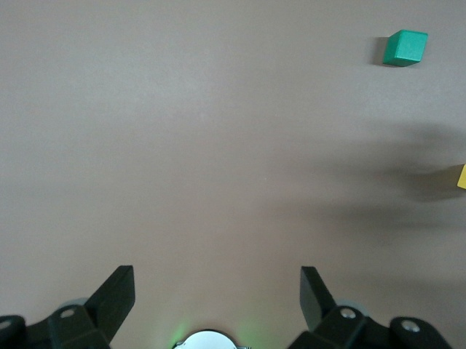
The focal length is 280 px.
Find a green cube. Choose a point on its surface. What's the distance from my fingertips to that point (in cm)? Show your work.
Where the fingertips would meet: pixel (217, 284), depth: about 16.4 cm
Green cube: pixel (406, 43), depth: about 51.1 cm
Forward = object depth - fingertip depth = 51.1 - 16.4 = 34.7 cm
Right of the fingertips: about 32.4 cm
Down from the fingertips: about -30.7 cm
Straight-line distance = sqrt(forward^2 + right^2 + down^2) = sqrt(34.7^2 + 32.4^2 + (-30.7)^2) = 56.5 cm
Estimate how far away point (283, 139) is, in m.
0.60
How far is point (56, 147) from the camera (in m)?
0.64
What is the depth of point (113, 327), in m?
0.12
